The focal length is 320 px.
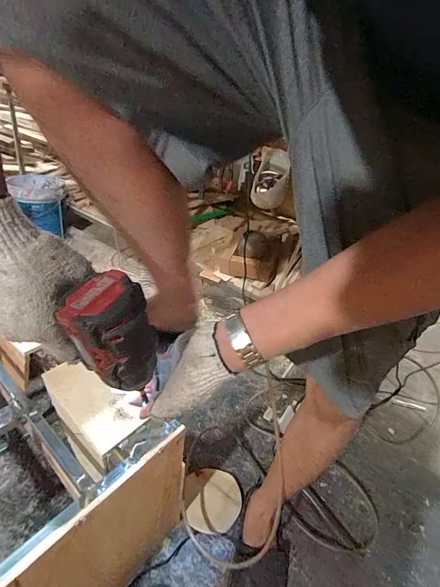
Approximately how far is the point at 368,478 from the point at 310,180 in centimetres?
87.4

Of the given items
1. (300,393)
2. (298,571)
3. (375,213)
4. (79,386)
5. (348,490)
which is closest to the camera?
(375,213)

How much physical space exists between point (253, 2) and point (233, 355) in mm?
299

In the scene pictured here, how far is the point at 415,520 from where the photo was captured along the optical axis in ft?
2.61

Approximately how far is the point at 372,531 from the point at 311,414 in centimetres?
48.4

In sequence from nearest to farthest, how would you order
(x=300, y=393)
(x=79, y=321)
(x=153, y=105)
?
(x=79, y=321), (x=153, y=105), (x=300, y=393)

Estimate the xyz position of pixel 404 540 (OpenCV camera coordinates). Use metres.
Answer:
(0.436, 0.583, 0.752)

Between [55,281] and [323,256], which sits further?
[323,256]

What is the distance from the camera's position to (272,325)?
0.962ft

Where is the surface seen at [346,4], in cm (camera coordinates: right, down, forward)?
(11.5, -26.3, 29.0)

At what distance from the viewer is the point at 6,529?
69.2cm

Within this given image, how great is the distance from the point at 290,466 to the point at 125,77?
2.104ft

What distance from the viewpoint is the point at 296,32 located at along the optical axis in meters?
0.29

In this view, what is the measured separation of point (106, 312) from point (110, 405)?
0.36 meters

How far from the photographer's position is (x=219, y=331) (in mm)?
315

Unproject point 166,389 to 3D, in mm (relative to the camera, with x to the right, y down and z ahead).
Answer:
(-55, 99, 330)

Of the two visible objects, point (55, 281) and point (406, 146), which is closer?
point (55, 281)

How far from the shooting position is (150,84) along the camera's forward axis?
25.2 centimetres

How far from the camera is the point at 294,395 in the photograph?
3.473ft

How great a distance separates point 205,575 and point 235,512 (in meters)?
0.13

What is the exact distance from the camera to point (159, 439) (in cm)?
51.3

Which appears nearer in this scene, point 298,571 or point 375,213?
point 375,213

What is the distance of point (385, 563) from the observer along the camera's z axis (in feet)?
2.31
